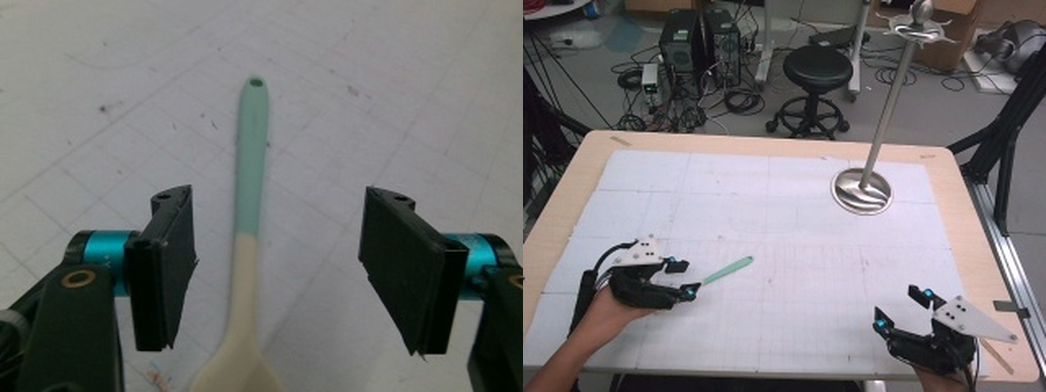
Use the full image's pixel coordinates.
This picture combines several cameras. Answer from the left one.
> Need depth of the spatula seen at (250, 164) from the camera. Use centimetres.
17.6 centimetres
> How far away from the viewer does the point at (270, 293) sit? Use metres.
0.142 metres
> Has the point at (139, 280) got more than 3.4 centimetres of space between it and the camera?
yes
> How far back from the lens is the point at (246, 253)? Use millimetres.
150 millimetres
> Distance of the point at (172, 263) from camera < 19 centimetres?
yes
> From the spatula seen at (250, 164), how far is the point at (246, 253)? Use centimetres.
4.8 centimetres
